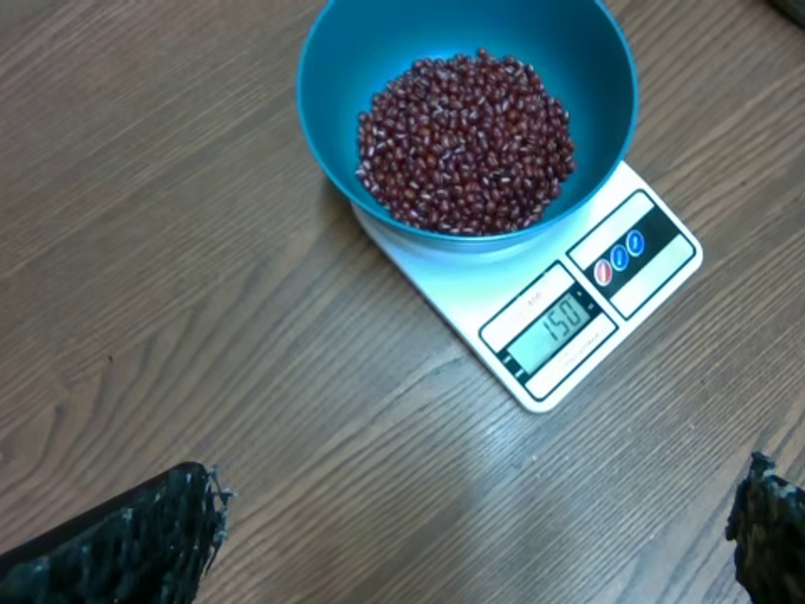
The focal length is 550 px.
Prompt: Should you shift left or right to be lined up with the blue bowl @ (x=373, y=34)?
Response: left

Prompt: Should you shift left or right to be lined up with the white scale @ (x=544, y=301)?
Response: right

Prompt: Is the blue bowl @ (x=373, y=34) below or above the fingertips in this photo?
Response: above

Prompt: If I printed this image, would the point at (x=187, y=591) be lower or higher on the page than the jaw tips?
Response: lower

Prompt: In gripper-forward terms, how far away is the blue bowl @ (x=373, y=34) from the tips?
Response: 26.8 cm

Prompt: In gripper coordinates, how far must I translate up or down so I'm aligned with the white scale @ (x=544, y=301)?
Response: 6.9 cm down

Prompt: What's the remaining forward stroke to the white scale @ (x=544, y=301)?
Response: 22.2 cm

